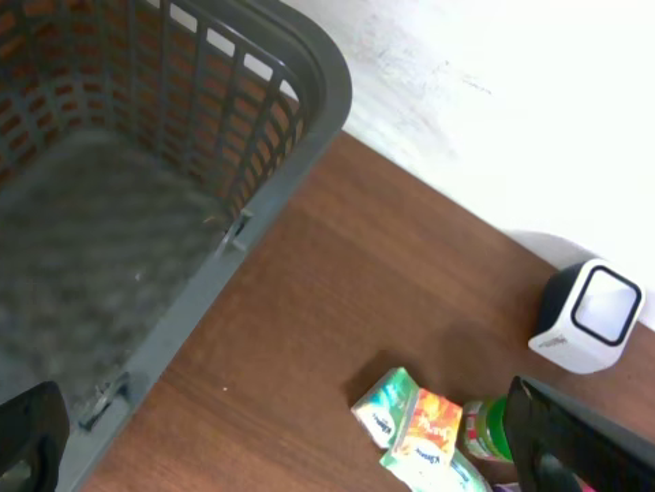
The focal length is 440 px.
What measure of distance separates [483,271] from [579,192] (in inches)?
5.97

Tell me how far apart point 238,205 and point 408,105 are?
25.7cm

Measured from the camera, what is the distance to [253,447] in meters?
0.452

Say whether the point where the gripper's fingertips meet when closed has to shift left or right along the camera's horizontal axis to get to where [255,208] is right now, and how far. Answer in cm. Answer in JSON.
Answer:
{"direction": "left", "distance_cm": 3.1}

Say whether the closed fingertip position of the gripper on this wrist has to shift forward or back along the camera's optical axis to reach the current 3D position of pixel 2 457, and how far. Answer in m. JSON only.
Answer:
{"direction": "back", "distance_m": 0.023}

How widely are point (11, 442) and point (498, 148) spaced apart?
57.7 cm

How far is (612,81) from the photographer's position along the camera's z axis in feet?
1.457

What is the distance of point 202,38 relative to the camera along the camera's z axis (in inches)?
13.05

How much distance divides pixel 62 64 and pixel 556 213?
598 millimetres

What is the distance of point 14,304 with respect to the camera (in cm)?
40.2

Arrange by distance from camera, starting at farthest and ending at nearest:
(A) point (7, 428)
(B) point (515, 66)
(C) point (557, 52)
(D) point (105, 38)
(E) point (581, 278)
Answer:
(E) point (581, 278) → (B) point (515, 66) → (C) point (557, 52) → (D) point (105, 38) → (A) point (7, 428)

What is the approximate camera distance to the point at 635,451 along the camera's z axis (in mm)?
68

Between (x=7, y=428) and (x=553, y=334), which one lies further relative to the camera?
(x=553, y=334)

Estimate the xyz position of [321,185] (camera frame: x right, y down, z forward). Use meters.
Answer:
(-0.010, -0.082, 0.603)

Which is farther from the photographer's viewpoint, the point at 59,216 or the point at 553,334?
the point at 553,334

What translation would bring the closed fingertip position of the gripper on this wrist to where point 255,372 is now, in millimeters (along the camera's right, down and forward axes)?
(-70, 104, 386)

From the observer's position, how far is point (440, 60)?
506mm

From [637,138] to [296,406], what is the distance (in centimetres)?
45.0

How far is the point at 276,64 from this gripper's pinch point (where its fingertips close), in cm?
28.2

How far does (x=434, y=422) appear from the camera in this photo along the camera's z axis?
46.8 centimetres

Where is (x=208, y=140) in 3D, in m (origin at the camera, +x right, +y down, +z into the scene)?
(-0.119, -0.105, 0.432)

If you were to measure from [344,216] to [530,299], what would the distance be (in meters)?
0.285

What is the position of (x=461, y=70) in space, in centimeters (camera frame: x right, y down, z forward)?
(14.8, -19.4, 50.3)

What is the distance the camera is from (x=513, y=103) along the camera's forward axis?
1.663ft

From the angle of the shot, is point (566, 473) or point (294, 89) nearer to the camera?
point (566, 473)

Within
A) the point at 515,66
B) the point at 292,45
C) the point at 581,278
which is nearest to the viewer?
the point at 292,45

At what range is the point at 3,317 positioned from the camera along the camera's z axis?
0.395 meters
